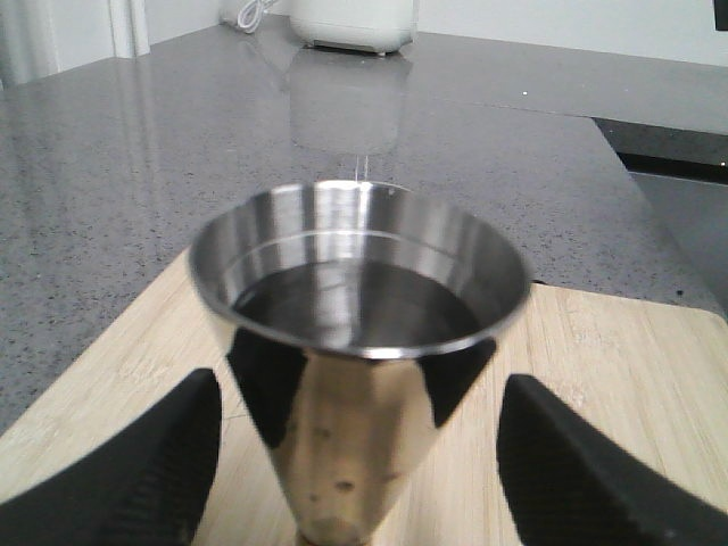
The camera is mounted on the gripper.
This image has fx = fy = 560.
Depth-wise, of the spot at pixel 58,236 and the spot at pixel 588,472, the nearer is the spot at pixel 588,472.
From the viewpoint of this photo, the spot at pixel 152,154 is 455mm away.
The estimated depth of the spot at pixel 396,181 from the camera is 453mm.
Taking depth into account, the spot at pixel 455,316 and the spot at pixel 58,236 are 290mm apart.
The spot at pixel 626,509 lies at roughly 70mm from the camera.
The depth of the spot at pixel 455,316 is 117mm.
